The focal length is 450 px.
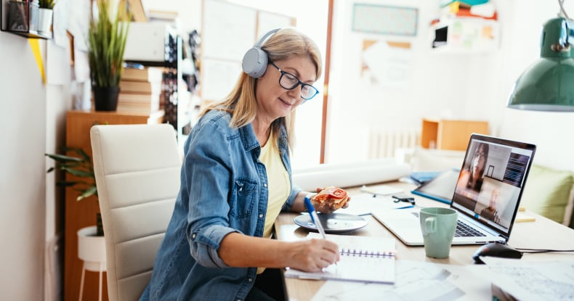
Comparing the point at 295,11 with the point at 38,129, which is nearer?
the point at 38,129

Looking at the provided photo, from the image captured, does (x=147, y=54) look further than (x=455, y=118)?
No

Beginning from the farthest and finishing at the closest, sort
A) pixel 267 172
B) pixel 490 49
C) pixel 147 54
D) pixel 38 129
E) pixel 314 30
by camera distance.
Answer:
pixel 314 30 > pixel 490 49 > pixel 147 54 > pixel 38 129 > pixel 267 172

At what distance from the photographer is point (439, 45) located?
3.86 metres

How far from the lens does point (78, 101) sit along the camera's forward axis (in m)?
2.36

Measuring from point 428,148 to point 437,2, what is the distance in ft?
4.39

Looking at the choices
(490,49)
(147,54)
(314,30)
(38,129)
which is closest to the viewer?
(38,129)

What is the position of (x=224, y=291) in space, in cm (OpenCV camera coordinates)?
(-15, 33, 106)

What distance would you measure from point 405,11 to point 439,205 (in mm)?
2964

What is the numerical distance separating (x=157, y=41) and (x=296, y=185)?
53.1 inches

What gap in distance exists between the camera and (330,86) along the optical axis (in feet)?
14.3

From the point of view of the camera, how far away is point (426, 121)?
3.94 m

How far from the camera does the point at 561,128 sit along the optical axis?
2.92 metres

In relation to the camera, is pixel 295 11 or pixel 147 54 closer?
pixel 147 54

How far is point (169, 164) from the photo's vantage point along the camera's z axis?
4.65ft

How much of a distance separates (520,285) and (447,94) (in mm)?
3661

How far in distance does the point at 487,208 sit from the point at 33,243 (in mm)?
1755

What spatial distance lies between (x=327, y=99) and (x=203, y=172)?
3495 millimetres

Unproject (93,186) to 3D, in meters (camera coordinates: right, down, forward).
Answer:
(-0.86, 0.16, 2.02)

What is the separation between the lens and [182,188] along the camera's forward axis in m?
1.13

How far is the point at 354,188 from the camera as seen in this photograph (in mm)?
1819

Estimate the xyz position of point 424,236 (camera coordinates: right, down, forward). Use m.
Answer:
(0.31, 0.20, 1.03)

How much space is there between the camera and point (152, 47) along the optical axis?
252 cm
